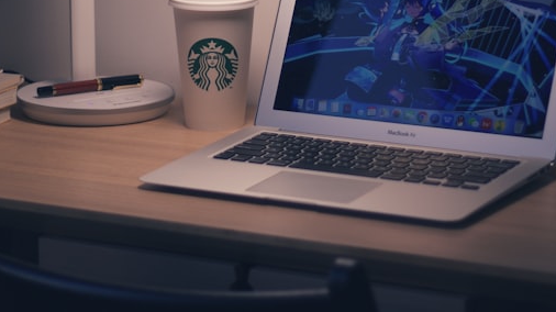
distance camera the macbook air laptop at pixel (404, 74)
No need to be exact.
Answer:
193 centimetres
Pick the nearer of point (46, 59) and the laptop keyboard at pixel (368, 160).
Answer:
the laptop keyboard at pixel (368, 160)
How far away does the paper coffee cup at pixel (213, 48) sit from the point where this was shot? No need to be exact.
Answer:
198 centimetres
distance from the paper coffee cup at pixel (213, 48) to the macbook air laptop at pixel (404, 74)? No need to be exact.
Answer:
20 centimetres
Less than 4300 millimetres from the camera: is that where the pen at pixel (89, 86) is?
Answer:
yes
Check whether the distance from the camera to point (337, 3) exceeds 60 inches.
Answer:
yes
